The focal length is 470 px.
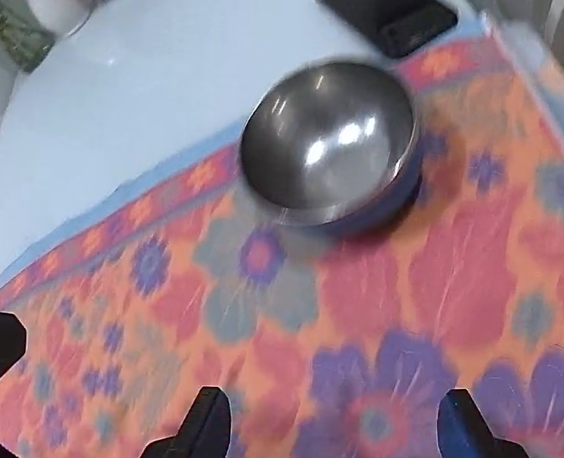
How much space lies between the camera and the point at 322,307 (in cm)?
30.5

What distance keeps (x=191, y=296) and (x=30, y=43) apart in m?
0.779

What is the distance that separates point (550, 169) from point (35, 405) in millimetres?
512

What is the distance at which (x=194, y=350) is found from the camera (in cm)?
34.3

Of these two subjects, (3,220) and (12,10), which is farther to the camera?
(12,10)

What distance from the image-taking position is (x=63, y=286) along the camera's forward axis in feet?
1.517

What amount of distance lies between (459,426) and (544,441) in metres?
0.166

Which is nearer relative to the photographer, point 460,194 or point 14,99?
point 460,194

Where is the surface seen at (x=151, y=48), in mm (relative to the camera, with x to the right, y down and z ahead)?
(-182, -249, 590)

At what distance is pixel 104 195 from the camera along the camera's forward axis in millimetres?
490

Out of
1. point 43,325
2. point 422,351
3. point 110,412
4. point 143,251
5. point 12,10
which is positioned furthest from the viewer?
point 12,10

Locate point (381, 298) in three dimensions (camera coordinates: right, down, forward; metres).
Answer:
(0.063, 0.044, 0.286)

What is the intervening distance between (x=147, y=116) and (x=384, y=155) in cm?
32.2

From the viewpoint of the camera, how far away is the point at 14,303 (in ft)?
1.678

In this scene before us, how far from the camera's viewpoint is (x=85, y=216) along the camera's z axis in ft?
1.610

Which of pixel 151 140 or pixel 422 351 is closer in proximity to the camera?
pixel 422 351

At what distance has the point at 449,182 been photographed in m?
0.294

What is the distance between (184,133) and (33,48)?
0.623 meters

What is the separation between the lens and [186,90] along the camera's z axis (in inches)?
19.51

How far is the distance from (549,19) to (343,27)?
0.312m

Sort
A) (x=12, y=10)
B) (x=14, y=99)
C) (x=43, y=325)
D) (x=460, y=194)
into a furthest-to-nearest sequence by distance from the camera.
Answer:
1. (x=14, y=99)
2. (x=12, y=10)
3. (x=43, y=325)
4. (x=460, y=194)

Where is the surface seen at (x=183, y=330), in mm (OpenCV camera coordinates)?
(-78, 78, 356)

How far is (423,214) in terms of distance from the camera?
0.294 m
